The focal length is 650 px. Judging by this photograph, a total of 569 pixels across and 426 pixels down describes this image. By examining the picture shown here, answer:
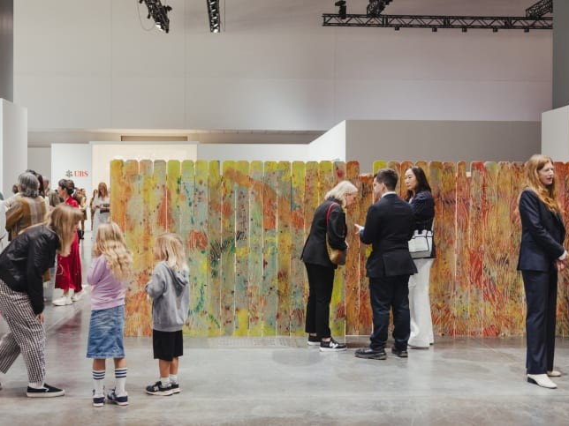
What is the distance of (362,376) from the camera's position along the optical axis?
15.6 ft

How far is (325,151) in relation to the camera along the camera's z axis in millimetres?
15576

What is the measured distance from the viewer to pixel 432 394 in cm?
434

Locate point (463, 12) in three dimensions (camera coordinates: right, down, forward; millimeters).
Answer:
(5189, -5818, 18800)

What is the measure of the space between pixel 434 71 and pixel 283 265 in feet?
46.2

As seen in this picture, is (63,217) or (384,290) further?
(384,290)

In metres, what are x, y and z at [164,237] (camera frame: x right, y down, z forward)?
(-0.78, 0.16, 4.23)

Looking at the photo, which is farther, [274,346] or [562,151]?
[562,151]

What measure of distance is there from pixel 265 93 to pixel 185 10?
3293 mm

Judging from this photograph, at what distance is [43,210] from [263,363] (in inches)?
106

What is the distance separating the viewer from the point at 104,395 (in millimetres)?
4123

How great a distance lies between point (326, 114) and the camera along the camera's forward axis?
18.4m

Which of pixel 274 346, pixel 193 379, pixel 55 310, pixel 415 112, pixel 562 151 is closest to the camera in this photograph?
pixel 193 379

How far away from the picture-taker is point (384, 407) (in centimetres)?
405

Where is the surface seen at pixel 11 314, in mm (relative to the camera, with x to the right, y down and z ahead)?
(-1765, 656, 4147)

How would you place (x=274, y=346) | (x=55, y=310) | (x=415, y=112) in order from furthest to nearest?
(x=415, y=112) > (x=55, y=310) > (x=274, y=346)

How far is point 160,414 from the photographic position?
12.8 feet

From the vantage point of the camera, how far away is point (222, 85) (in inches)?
718

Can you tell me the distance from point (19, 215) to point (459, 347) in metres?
4.19

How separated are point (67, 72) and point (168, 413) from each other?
16.1m

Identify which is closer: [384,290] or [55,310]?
[384,290]

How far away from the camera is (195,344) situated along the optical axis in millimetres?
5702

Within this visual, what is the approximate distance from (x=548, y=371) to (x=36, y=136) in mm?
18047
